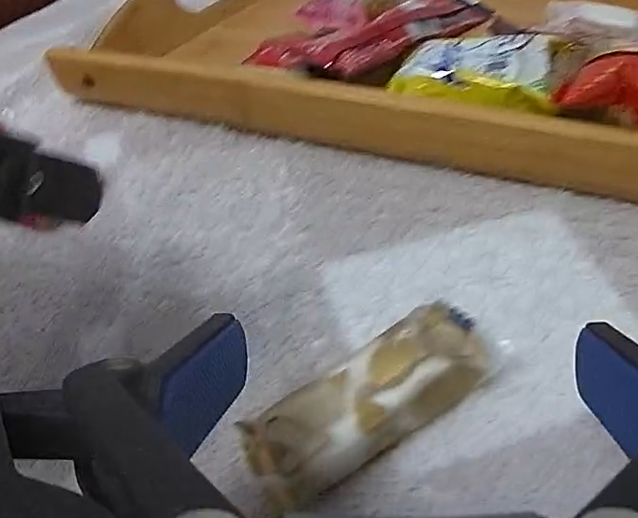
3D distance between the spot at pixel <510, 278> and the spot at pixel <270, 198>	9.6 centimetres
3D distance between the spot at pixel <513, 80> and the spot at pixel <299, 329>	13.2 centimetres
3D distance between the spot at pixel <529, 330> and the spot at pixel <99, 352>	13.2 centimetres
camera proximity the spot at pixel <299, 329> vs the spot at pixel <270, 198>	the spot at pixel <299, 329>
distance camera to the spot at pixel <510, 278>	21.9 centimetres
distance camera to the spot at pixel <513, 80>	26.1 centimetres
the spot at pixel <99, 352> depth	21.4 centimetres
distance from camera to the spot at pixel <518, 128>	23.9 centimetres
